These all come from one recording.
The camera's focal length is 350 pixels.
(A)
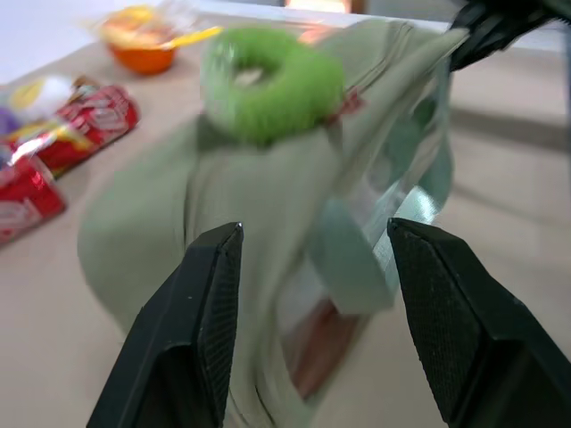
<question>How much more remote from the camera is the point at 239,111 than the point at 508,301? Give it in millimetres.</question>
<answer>66 mm</answer>
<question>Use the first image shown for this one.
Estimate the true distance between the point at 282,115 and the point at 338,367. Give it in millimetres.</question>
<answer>152 mm</answer>
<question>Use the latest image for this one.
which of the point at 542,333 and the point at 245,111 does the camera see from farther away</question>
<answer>the point at 245,111</answer>
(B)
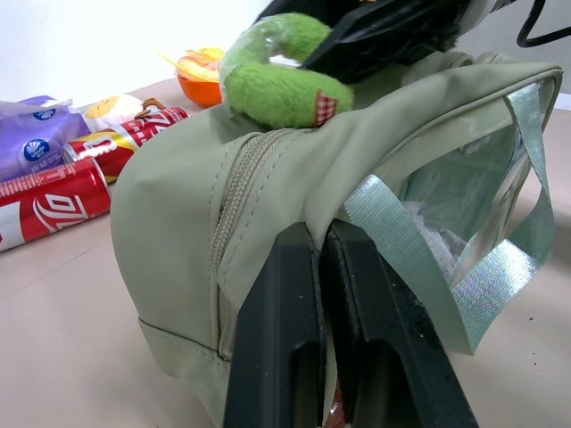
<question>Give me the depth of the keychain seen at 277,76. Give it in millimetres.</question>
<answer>126 mm</answer>
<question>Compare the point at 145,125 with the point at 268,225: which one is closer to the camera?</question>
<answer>the point at 268,225</answer>
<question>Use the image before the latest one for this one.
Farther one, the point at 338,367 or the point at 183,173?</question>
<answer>the point at 338,367</answer>
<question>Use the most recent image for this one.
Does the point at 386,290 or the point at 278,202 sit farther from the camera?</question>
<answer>the point at 278,202</answer>
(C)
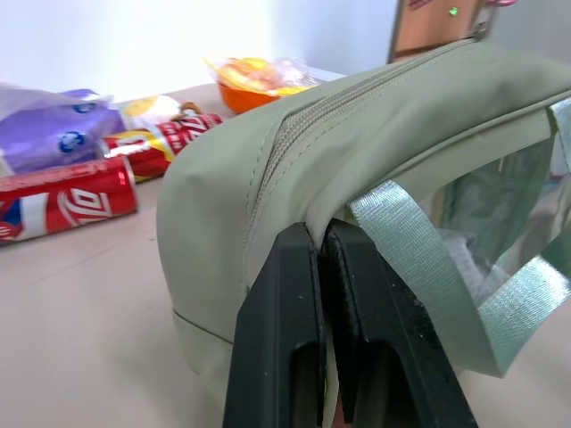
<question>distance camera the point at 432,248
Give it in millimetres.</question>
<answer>107 mm</answer>
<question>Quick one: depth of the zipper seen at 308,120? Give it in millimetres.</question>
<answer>121 mm</answer>
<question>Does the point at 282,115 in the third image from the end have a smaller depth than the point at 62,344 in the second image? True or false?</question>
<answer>true</answer>
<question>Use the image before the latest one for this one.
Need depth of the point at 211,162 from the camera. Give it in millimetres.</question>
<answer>117 mm</answer>
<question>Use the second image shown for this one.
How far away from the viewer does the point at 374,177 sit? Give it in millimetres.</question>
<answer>104 mm</answer>
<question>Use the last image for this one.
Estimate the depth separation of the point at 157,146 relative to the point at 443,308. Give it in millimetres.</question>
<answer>249 mm</answer>
